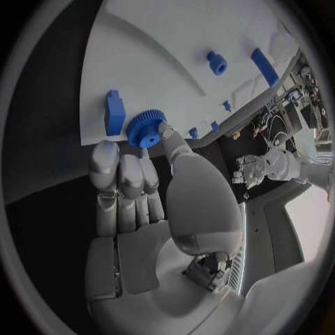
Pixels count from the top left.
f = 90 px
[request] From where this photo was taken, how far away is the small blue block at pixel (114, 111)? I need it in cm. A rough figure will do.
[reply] 6 centimeters
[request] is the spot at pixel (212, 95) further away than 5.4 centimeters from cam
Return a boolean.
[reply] True
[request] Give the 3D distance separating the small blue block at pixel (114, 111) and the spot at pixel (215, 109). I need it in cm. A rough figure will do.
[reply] 21 centimeters
